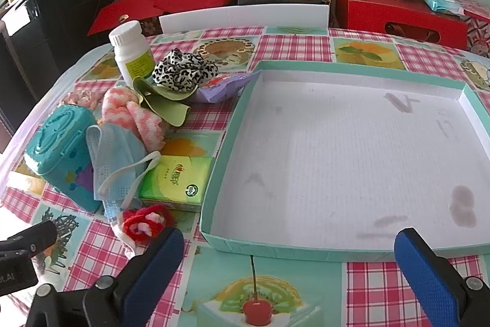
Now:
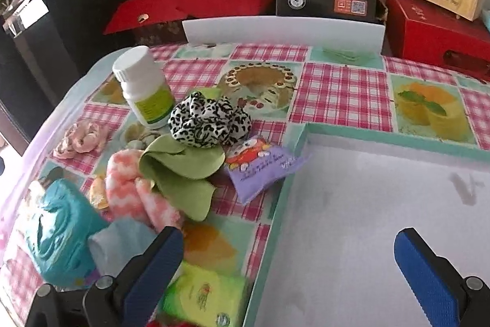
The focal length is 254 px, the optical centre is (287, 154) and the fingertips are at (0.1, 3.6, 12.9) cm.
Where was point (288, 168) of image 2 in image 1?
[244, 78]
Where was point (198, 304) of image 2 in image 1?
[171, 181]
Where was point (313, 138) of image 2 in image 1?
[266, 75]
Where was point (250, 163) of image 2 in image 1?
[216, 83]
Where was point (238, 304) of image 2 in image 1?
[204, 175]
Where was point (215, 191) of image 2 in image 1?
[189, 112]
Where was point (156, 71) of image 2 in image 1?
[143, 38]
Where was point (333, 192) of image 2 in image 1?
[283, 106]
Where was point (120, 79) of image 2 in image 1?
[115, 44]
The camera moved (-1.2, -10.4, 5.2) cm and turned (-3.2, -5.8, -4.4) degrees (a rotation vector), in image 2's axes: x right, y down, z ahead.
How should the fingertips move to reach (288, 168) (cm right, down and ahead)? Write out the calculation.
In image 1: (244, 78)
Lens distortion: small
With the camera's turn undone = (244, 78) rotated by (3.2, 5.8, 4.4) degrees = (276, 61)
Disparity in y = 61 - 168 = -107 px
Pixels from centre = 61 - 154 = -93 px
Depth = (focal length * move down - pixels from centre * move ahead) / disparity = (254 * (-10.4) - (-93) * 5.2) / (-107) = (-2641.6 - (-483.6)) / (-107) = -2158 / (-107) = 20.2 cm
Right of the camera = (x - centre x) * depth / focal length = (288 - 287) * 20.2 / 254 = 0.1 cm
Down from the camera = (y - centre y) * depth / focal length = (168 - 154) * 20.2 / 254 = 1.1 cm
Offset = (right, down, depth) - fingertips = (0.1, 1.1, 20.2) - (0.1, 3.6, 12.9) = (0.0, -2.5, 7.3) cm
Is that point where the fingertips would close? no
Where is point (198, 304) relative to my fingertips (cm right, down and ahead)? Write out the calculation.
In image 1: (171, 181)
Lens distortion: too large to triangulate
Depth ≈ 15.3 cm
Right of the camera ≈ -6.4 cm
Down from the camera ≈ 10.9 cm
Offset = (right, down, depth) - fingertips = (-6.4, 10.9, 15.3) - (0.1, 3.6, 12.9) = (-6.5, 7.3, 2.4) cm
Is that point where the fingertips would close? no
